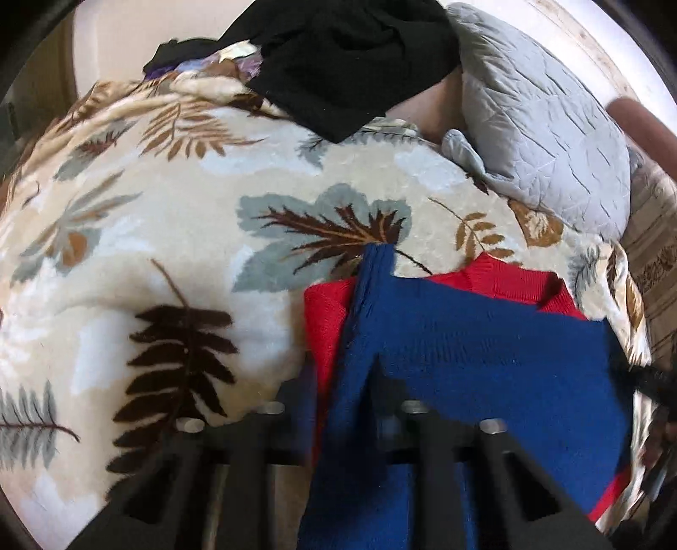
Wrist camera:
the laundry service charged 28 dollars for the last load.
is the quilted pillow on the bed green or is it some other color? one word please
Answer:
grey
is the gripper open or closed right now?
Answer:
it looks open, with a gap between its fingers.
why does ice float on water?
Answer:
ice floats because it's less dense than liquid water.
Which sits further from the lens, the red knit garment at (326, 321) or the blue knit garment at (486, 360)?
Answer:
blue knit garment
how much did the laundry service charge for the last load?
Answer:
it charged 28 dollars.
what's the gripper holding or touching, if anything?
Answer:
looks like knit fabric
